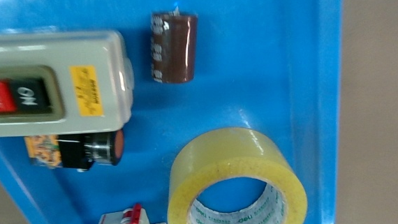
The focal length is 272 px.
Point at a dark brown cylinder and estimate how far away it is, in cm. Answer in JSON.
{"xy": [173, 47], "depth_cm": 16.8}
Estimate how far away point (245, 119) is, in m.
0.223
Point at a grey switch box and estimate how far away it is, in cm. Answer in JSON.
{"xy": [45, 83], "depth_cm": 15.2}
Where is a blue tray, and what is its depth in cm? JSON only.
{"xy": [311, 58], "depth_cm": 18.0}
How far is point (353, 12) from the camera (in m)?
0.186
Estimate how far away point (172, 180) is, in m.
0.218
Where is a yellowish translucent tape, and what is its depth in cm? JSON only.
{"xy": [237, 192], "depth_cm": 26.1}
